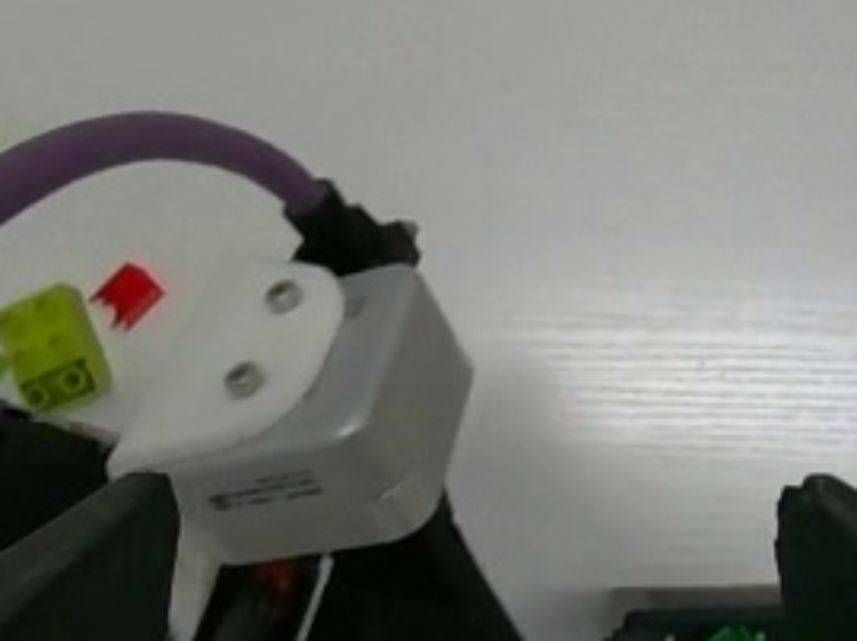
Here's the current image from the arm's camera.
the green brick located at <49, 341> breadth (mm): 34
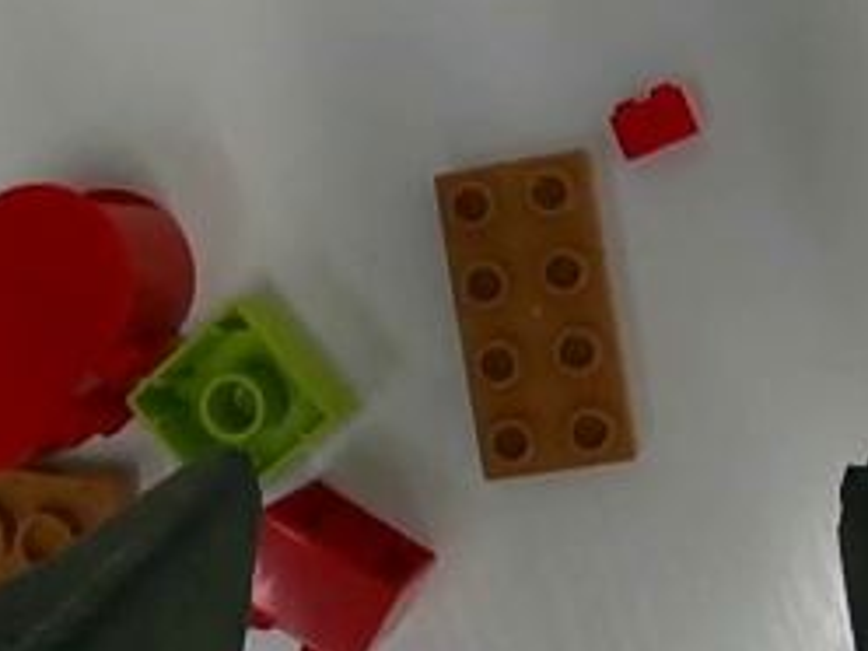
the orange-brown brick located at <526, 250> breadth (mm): 31
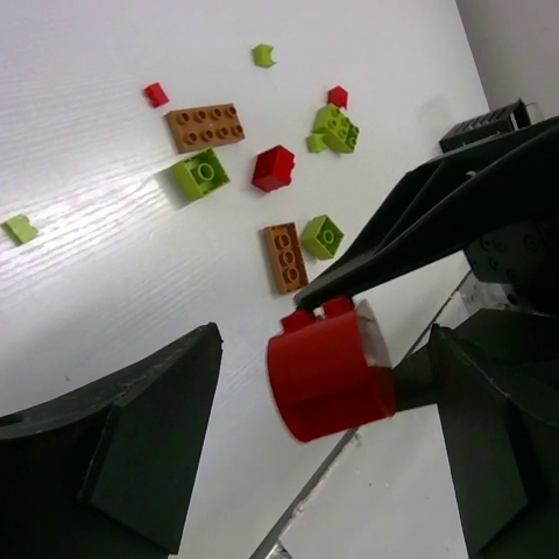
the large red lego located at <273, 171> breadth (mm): 34
